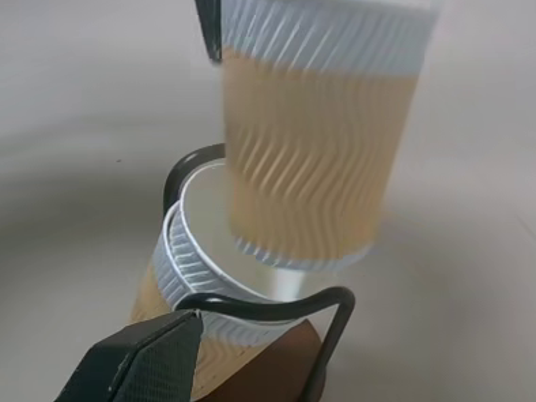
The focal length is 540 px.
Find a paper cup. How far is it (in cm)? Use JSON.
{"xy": [323, 62], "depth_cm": 14.1}
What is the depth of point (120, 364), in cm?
7.1
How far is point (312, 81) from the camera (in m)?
0.144
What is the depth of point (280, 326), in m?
0.198
